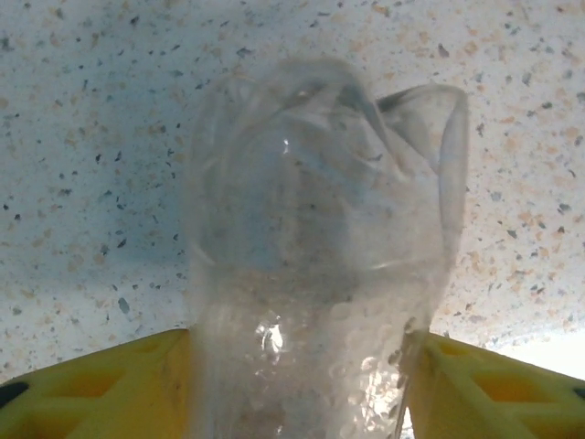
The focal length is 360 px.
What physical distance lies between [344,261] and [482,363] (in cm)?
4.2

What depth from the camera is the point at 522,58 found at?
0.103m

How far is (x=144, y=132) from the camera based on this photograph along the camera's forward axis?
0.111 m

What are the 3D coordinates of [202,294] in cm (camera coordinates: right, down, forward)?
(-2.8, 2.4, 11.2)

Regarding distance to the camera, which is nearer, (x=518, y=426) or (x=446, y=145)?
(x=518, y=426)

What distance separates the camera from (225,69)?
0.107 m

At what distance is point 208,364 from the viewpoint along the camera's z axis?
95 millimetres

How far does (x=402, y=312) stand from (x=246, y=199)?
55 millimetres

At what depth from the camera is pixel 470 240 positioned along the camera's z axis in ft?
0.363

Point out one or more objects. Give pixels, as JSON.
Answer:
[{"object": "clear plastic bottle", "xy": [311, 256]}]

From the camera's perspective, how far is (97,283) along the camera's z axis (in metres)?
0.118

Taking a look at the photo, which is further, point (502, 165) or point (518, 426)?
point (502, 165)

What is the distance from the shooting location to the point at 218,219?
10.7cm

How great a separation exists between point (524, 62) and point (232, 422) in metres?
0.131

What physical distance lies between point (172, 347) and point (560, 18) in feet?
0.446

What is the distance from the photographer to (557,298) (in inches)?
4.40

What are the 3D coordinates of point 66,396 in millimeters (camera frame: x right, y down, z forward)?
(-39, 31, 61)
